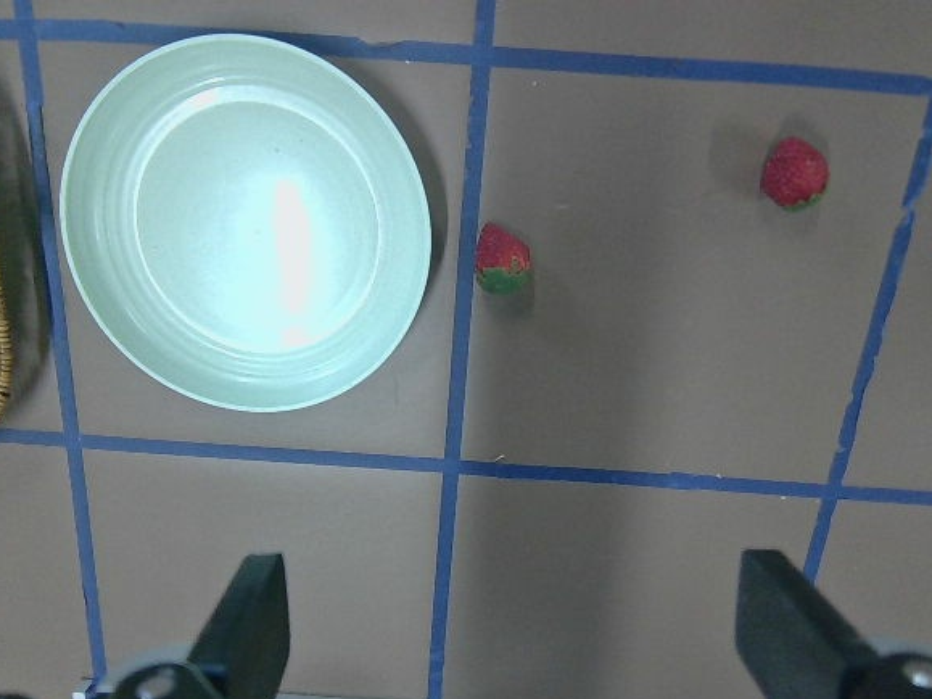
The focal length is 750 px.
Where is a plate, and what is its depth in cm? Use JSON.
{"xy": [245, 218], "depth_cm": 41.3}
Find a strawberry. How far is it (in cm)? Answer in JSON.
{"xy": [795, 173], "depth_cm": 37.4}
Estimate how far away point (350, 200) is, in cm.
40.7
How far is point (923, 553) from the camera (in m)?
0.481
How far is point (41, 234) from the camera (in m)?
0.425
